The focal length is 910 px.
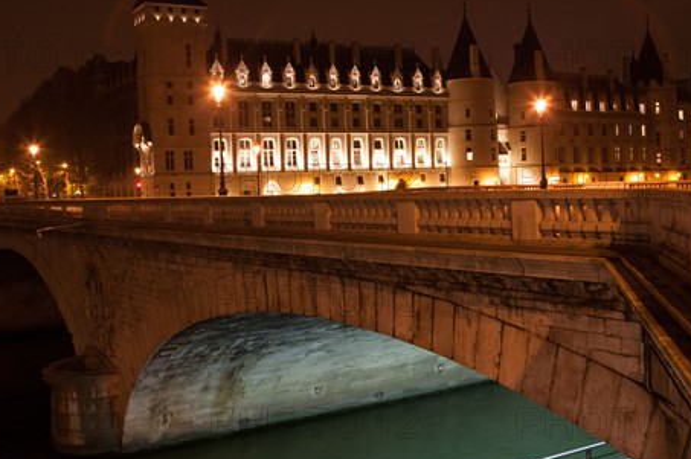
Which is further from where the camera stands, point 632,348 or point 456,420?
point 456,420

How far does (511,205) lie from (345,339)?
48.3ft

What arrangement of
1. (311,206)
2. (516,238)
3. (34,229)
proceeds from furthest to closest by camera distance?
(34,229) → (311,206) → (516,238)

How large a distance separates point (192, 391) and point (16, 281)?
2769 centimetres

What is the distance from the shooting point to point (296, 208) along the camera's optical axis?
18.3m

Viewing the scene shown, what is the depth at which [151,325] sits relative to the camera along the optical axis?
23.6 meters

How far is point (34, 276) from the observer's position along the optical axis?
5088cm

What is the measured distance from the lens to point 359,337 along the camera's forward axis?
25.7m

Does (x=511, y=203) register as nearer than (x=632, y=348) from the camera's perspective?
No

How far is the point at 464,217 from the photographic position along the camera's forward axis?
42.1 feet

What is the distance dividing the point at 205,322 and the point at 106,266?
768cm

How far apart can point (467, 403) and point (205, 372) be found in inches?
423

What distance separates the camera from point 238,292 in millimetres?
18598

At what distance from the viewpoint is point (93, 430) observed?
26.3 m

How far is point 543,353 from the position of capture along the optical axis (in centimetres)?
995

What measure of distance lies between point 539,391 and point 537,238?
2049 mm

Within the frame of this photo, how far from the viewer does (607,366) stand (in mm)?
8849

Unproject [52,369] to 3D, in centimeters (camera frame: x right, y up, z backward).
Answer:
(-880, -422, -2742)

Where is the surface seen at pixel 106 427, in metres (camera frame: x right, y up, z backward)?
(-6.93, -5.74, -26.41)

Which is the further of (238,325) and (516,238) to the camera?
(238,325)

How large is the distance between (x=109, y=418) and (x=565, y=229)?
19.1 m

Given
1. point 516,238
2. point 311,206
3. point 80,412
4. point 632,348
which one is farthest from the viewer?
point 80,412

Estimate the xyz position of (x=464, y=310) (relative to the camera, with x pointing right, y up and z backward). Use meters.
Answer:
(1.50, -1.02, -11.43)
